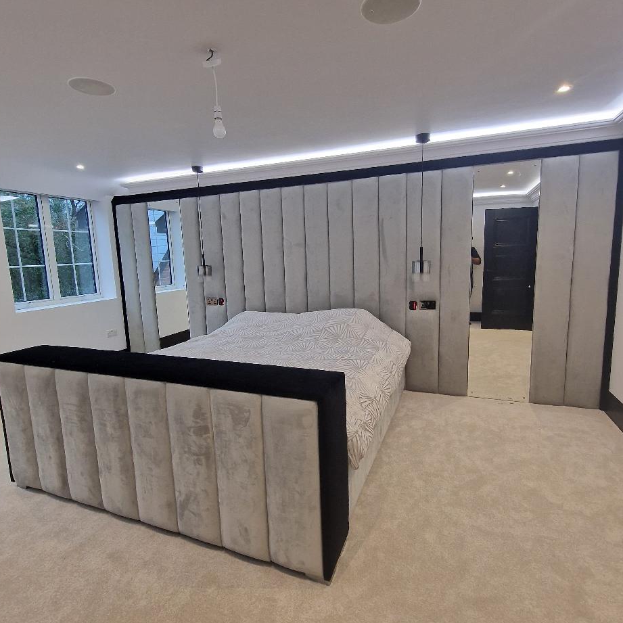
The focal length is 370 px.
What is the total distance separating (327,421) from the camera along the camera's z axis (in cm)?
142

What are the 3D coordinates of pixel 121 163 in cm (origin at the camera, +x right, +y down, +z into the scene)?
(-192, -149, 372)

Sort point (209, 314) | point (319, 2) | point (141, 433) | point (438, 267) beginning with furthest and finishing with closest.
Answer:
point (209, 314) > point (438, 267) > point (141, 433) > point (319, 2)

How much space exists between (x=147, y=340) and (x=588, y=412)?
16.2 feet

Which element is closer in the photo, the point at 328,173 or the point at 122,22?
the point at 122,22

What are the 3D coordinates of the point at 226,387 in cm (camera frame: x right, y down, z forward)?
(-36, 32, 154)

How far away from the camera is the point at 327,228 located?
376 centimetres

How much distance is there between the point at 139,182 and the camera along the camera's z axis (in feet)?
14.5

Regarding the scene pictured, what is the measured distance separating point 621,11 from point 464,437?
8.28 ft

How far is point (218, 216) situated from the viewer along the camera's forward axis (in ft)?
13.7

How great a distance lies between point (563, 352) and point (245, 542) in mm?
3052

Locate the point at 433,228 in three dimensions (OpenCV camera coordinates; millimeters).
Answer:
(1135, -769, 3476)

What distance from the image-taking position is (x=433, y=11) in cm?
154

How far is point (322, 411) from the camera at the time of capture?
1397 millimetres

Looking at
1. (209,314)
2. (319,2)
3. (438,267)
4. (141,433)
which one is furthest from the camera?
(209,314)

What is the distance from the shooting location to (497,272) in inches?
150

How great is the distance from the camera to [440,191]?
11.2ft

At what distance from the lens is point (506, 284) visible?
378cm

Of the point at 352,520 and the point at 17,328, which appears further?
the point at 17,328

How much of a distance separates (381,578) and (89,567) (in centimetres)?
132

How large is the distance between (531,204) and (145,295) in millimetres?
4513

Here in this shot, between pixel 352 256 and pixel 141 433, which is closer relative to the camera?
pixel 141 433

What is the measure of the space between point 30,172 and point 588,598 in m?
5.40
